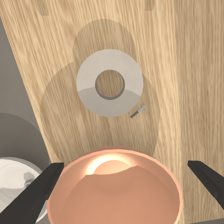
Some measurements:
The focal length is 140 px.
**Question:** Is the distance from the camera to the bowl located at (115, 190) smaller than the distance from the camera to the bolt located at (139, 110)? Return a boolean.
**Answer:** False

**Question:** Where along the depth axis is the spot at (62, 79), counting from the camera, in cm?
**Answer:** 16.6 centimetres.

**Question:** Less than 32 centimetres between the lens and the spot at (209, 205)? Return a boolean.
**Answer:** True

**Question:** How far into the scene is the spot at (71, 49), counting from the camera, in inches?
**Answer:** 6.2 inches.

